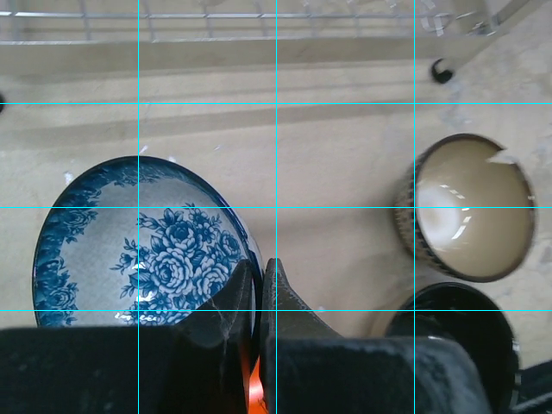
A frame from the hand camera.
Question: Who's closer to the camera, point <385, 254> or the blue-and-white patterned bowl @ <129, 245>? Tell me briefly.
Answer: The blue-and-white patterned bowl @ <129, 245>, it seems.

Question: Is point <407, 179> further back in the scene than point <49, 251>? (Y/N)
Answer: Y

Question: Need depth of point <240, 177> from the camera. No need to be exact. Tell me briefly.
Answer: Roughly 0.27 m from the viewpoint.

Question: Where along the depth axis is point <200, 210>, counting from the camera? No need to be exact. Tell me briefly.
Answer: Close to 0.15 m.

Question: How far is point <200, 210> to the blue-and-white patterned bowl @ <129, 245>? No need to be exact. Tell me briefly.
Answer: About 0.04 m, straight-line.

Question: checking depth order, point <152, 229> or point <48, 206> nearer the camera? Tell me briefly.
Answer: Point <152, 229>, it seems.

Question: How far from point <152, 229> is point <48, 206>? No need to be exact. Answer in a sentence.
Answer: I'd say 0.13 m.

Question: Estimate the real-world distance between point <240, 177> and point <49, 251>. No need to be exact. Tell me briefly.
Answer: About 0.14 m apart.

